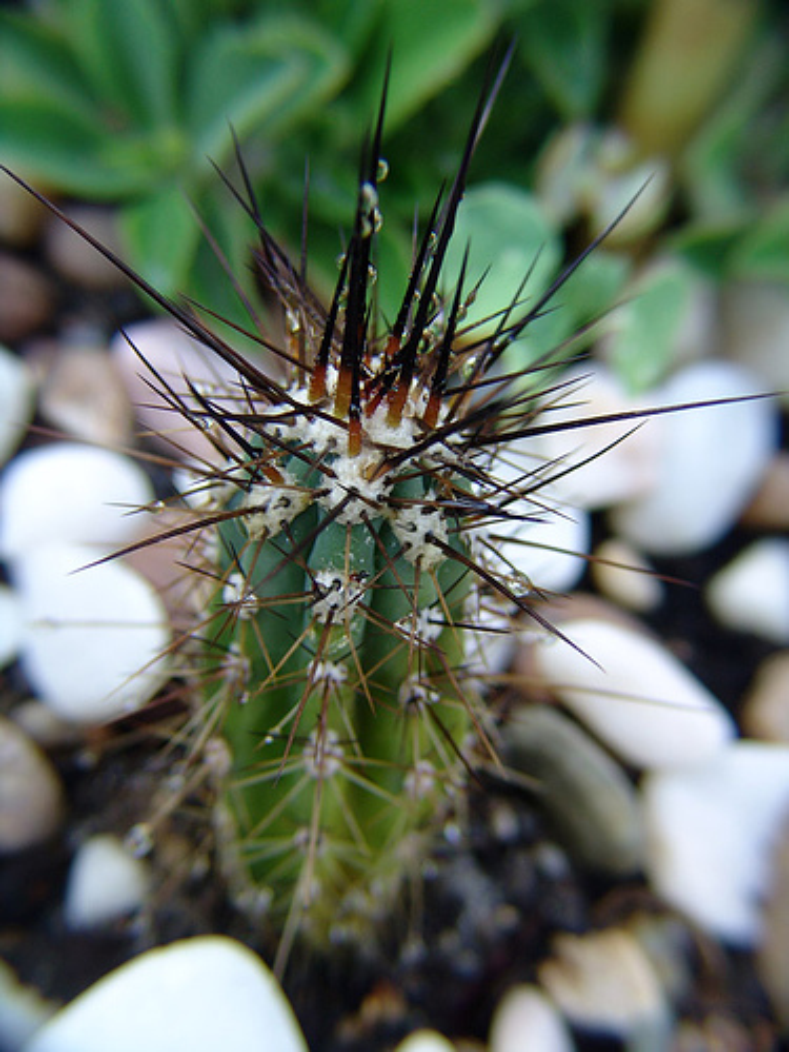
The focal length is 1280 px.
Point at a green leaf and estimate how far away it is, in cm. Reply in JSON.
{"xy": [259, 81], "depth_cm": 26.6}
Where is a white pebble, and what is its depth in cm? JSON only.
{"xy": [632, 695], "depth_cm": 24.6}
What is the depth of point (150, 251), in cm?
26.3
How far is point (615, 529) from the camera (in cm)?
29.8
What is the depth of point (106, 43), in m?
0.281
